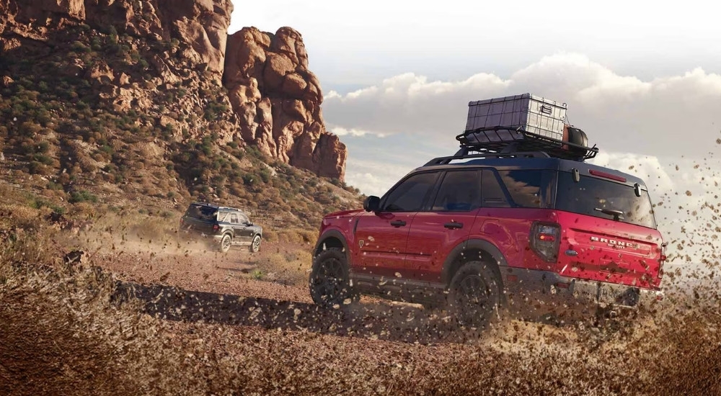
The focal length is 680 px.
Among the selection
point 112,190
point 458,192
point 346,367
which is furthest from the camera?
point 112,190

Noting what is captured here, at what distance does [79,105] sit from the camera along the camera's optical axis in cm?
5203

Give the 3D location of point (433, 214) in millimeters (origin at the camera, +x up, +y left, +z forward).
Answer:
(-188, -812, 7504)

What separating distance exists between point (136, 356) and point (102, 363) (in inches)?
10.3

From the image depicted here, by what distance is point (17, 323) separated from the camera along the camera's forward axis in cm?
445

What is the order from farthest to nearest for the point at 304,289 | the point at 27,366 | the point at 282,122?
the point at 282,122
the point at 304,289
the point at 27,366

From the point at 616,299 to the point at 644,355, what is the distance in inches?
30.3

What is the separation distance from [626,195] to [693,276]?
3.41 ft

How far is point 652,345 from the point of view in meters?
6.19

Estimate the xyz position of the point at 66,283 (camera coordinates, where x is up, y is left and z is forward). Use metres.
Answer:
(-0.78, 2.70, 6.21)

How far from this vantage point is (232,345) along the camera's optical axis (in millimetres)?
5770

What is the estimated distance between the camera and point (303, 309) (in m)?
8.75

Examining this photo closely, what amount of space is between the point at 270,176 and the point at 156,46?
17291 millimetres

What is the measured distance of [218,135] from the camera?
60375 mm

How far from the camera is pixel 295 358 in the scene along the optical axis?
538cm

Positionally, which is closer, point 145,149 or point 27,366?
point 27,366

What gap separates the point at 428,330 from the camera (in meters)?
7.36

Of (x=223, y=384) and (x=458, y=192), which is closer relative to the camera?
(x=223, y=384)

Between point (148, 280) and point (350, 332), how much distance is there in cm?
443

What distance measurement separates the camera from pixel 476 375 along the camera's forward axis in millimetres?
4906

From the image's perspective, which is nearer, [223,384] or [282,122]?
[223,384]

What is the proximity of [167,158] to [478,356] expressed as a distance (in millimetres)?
48865

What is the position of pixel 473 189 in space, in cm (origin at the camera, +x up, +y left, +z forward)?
(9, -122, 729)
